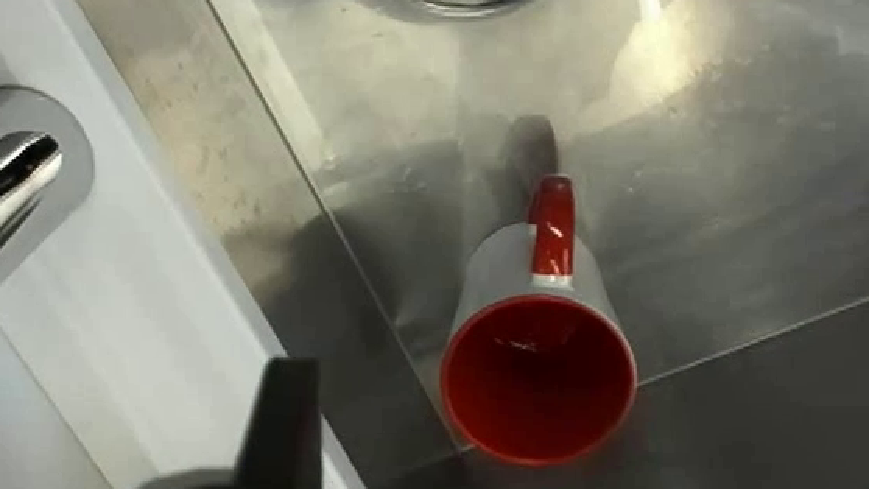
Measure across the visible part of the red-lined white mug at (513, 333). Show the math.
Real size ≈ 8.2 cm
Opposite edges: (442, 359), (608, 300)
Apparent size = √((608 - 442)² + (359 - 300)²) = 176 px
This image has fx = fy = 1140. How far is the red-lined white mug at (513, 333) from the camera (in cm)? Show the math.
Distance from the camera = focal length · real size / apparent size = 1140 · 8.2 / 176 = 53.1 cm
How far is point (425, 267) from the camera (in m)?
0.621
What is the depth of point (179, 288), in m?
0.438
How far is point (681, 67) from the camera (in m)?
0.568
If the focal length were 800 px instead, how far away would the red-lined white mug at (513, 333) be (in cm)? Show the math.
Distance from the camera = focal length · real size / apparent size = 800 · 8.2 / 176 = 37.3 cm
